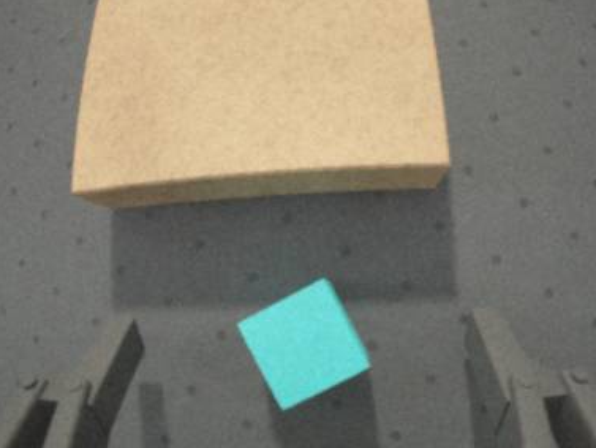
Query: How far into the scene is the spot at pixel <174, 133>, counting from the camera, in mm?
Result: about 121 mm
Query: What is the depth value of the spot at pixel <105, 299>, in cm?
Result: about 14.4 cm
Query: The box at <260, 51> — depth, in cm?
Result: about 12.2 cm
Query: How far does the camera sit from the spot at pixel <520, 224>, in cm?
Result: about 13.0 cm
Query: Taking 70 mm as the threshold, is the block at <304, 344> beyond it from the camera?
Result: yes
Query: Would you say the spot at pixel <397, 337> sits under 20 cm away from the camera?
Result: yes
